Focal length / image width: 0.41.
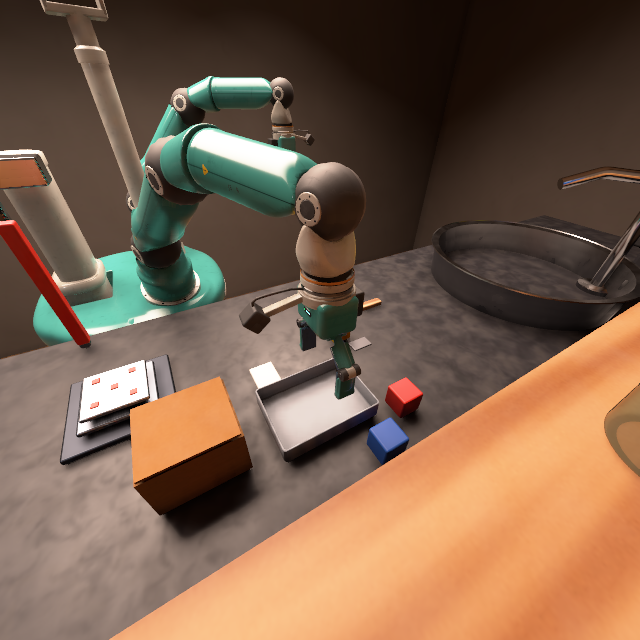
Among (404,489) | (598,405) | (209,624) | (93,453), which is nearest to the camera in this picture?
(209,624)

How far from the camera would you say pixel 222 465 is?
1.278 ft

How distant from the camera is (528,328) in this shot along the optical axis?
707 mm

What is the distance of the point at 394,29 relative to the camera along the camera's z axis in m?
1.91

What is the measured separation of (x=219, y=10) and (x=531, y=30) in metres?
1.91

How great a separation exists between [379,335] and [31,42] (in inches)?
76.59

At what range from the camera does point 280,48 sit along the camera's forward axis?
166.4cm

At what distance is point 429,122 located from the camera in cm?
243.3

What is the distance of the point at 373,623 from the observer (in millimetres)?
113

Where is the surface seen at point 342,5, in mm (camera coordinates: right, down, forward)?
(134, -1880, 1698)

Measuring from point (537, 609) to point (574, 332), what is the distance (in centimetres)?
79.4

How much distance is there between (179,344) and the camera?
2.108 ft

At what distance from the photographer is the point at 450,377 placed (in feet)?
1.90

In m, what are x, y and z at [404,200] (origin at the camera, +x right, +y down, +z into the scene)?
(0.824, -1.165, 2.770)

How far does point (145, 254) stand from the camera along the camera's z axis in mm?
662

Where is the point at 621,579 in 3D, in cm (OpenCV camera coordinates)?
(13.3, 11.4, 12.5)

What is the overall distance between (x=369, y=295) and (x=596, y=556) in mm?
706

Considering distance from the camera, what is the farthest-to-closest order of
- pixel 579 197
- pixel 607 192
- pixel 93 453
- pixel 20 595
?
pixel 579 197 > pixel 607 192 > pixel 93 453 > pixel 20 595

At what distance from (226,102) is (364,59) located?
1.68 metres

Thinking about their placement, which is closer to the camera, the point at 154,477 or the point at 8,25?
the point at 154,477

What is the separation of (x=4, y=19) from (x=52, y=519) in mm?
1943

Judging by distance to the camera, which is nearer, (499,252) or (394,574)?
(394,574)

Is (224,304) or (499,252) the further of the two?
(499,252)
